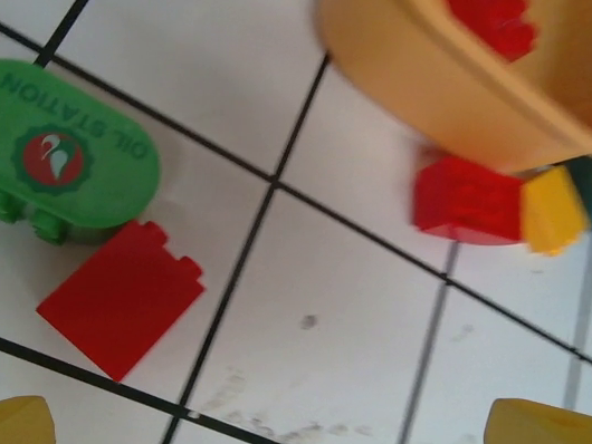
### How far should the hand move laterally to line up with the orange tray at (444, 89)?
7cm to the right.

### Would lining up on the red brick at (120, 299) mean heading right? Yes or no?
No.

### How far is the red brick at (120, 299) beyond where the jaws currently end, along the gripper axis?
4cm.

